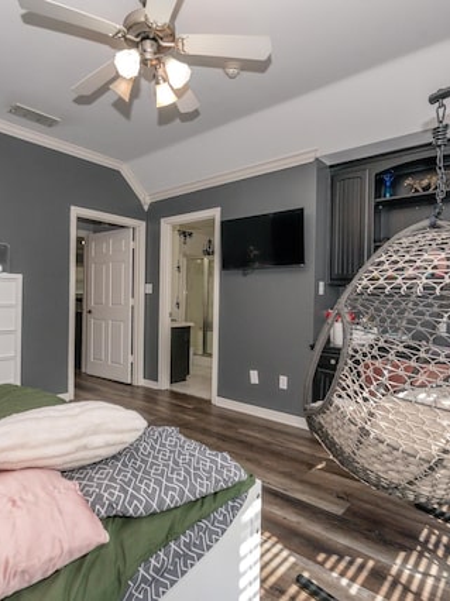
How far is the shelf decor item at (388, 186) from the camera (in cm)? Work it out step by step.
Edges: (387, 170), (387, 198)
Real span ~ 23.5 cm
Apparent span = 198 - 170 = 28 px
Focal length ~ 360 px
Depth = focal length * real span / apparent span = 360 * 23.5 / 28 = 302.1 cm
